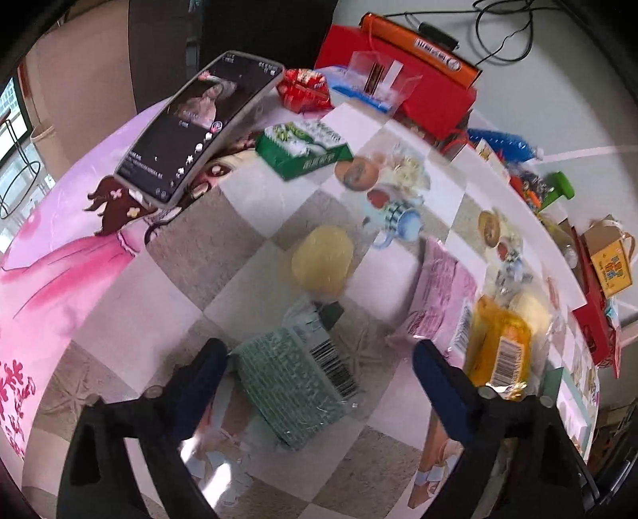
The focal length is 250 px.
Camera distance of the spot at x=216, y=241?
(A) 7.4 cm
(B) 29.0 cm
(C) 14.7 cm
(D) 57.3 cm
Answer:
C
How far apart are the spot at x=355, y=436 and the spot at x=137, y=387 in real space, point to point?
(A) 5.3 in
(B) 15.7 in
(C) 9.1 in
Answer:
A
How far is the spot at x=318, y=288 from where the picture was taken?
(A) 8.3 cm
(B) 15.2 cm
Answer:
B
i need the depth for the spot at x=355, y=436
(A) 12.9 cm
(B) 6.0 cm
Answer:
A
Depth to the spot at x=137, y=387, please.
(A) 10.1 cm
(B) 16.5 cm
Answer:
A
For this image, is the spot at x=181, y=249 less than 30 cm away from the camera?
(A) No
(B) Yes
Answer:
B
